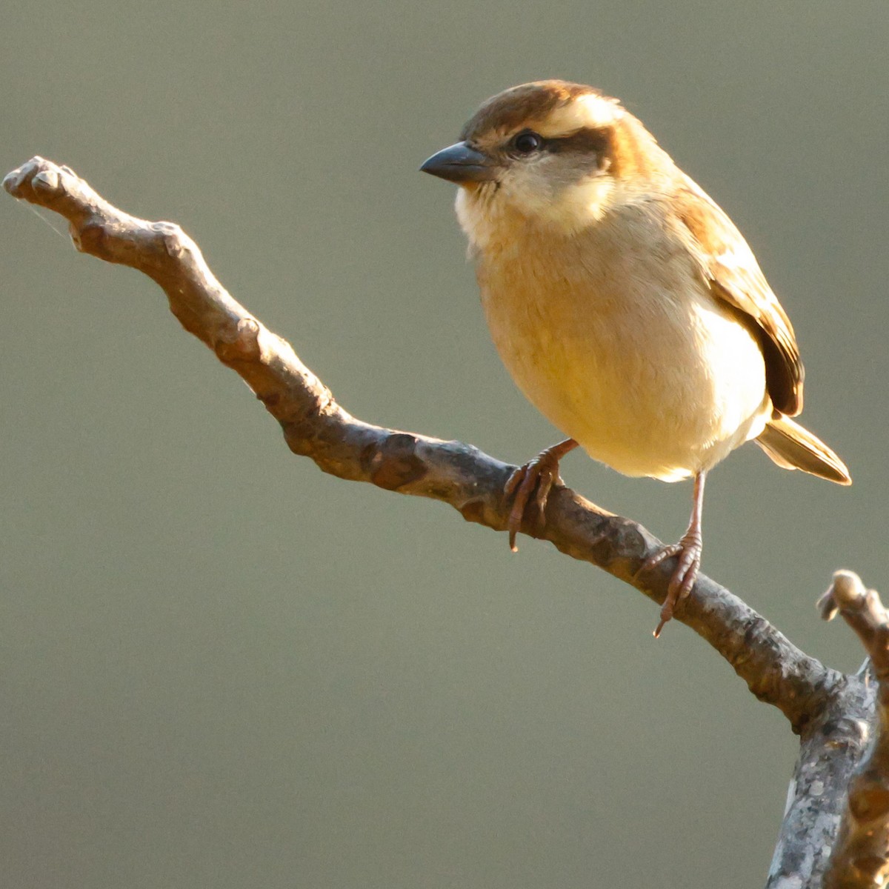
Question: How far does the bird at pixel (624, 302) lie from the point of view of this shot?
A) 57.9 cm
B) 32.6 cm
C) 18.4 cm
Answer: B

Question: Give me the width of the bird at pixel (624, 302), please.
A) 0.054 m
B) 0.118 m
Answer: A

